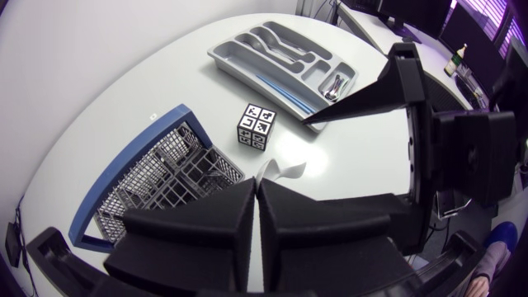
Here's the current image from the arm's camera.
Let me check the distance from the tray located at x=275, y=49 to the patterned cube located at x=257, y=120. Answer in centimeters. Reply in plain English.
The actual distance between the tray located at x=275, y=49 and the patterned cube located at x=257, y=120 is close to 32.7 centimeters.
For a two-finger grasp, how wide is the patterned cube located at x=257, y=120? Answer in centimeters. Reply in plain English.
The estimated width of the patterned cube located at x=257, y=120 is 6.1 centimeters.
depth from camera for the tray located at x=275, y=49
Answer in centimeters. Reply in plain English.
In this image, the depth of the tray located at x=275, y=49 is roughly 55.6 centimeters.
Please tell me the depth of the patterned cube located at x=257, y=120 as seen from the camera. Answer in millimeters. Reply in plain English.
Seen from the camera, the patterned cube located at x=257, y=120 lies at a depth of 350 millimeters.
